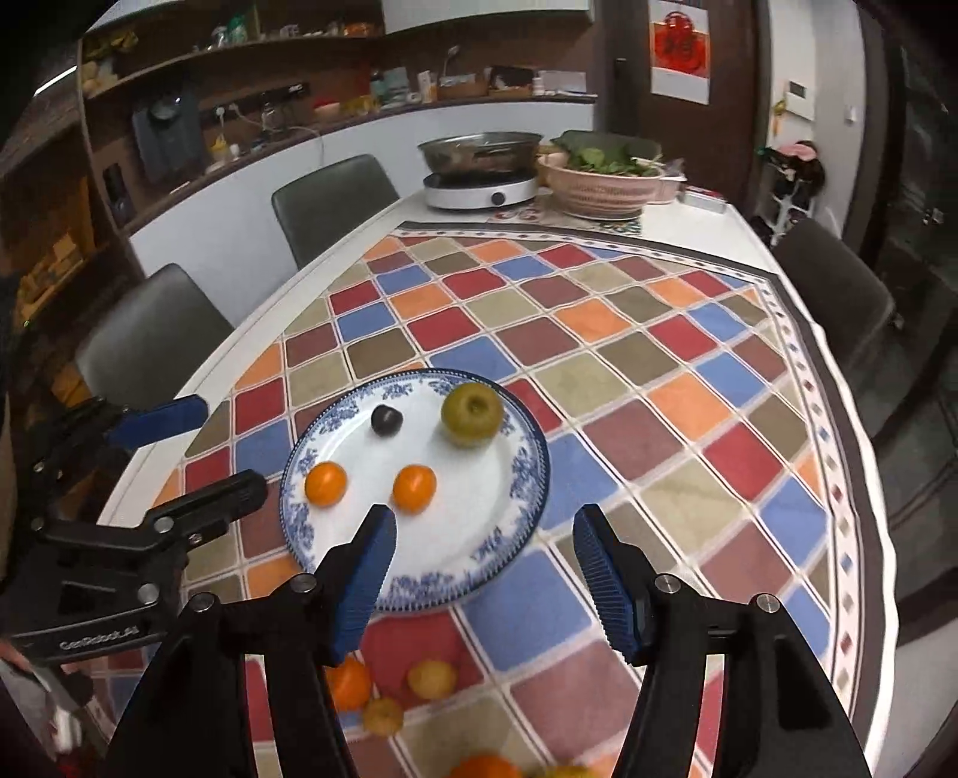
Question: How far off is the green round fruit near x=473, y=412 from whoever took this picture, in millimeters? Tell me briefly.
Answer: 267 mm or so.

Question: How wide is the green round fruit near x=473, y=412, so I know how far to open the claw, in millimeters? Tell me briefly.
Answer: Best guess: 46 mm.

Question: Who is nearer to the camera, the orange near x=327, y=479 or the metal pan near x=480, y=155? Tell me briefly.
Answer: the orange

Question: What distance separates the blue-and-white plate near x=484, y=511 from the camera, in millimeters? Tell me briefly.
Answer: Looks like 255 mm.

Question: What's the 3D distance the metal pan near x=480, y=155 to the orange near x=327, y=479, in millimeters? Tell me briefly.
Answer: Straight line: 593 mm.

